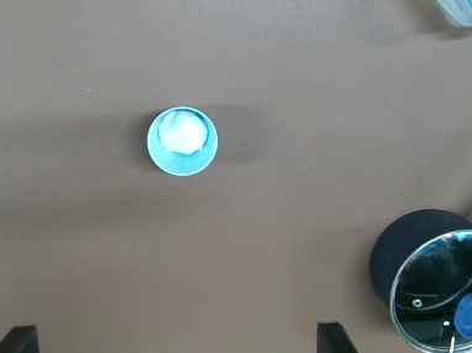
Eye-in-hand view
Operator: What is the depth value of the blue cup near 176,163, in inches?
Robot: 23.2
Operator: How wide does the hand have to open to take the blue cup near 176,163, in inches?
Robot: 3.3
